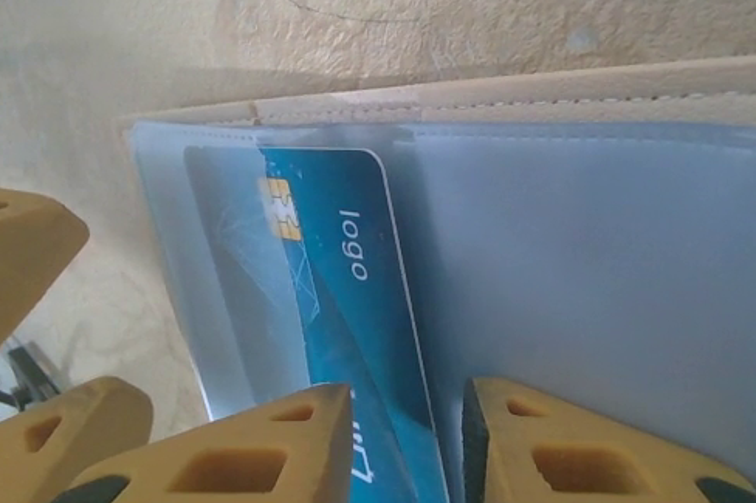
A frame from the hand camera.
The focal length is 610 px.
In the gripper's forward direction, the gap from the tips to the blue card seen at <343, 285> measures 1 cm.
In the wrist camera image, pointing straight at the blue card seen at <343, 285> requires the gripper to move up.
